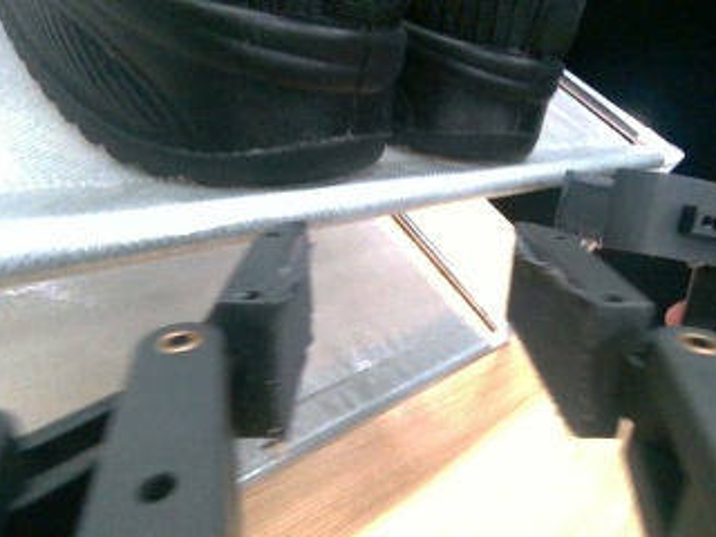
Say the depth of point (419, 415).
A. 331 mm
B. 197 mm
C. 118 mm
A
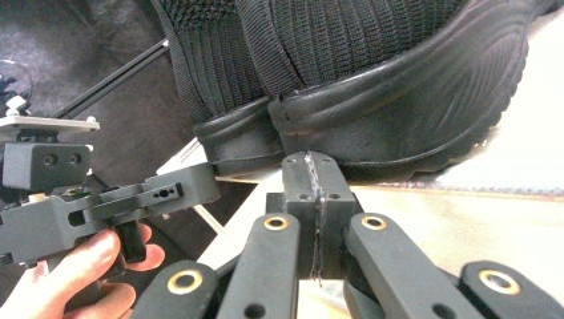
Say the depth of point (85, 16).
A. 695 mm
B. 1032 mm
B
